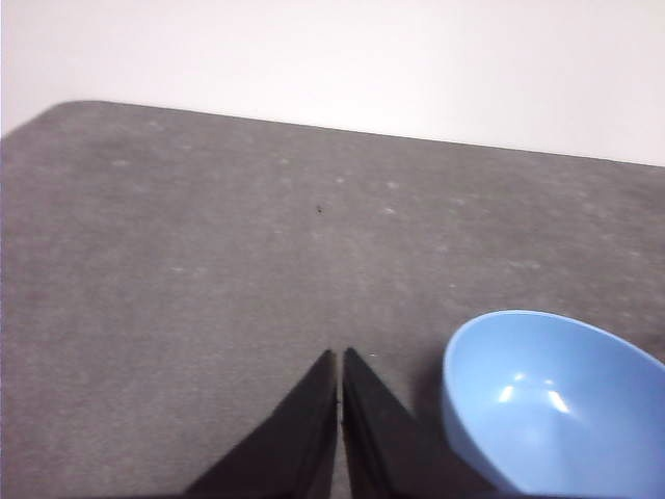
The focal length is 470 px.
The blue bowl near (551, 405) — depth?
29 cm
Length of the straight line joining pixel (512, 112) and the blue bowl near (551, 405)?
57 cm
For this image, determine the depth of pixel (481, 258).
45 cm
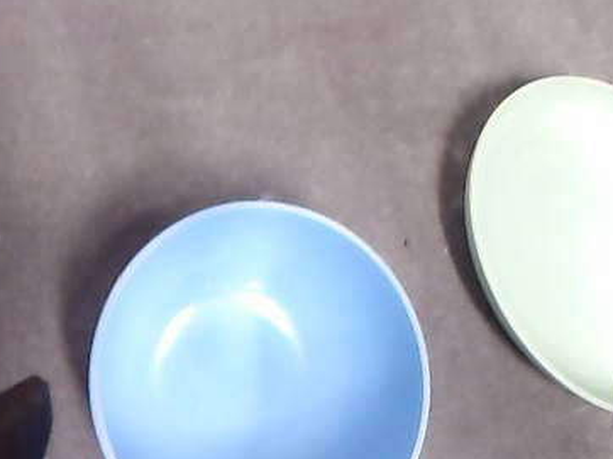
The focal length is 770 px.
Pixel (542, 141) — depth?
46 cm
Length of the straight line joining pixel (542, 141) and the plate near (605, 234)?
7 cm
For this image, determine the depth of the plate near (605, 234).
46 cm
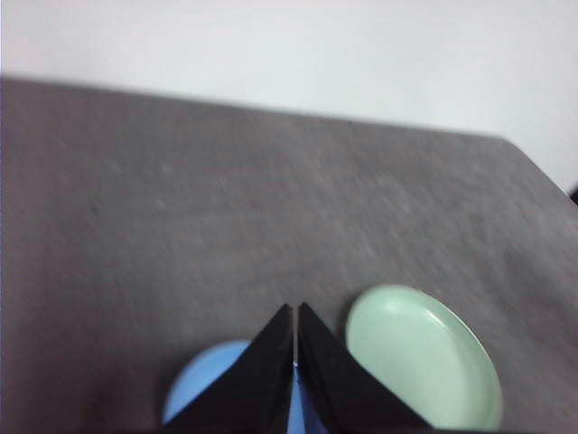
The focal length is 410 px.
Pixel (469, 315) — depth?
61 cm
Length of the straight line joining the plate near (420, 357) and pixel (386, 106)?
58 cm
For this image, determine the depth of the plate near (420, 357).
51 cm
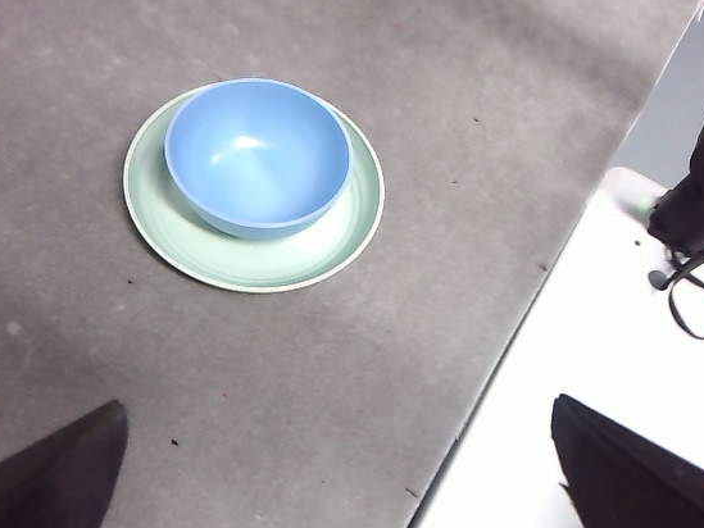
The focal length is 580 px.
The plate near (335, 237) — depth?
47 cm
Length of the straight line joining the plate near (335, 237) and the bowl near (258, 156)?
10 cm
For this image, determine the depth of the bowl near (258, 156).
49 cm
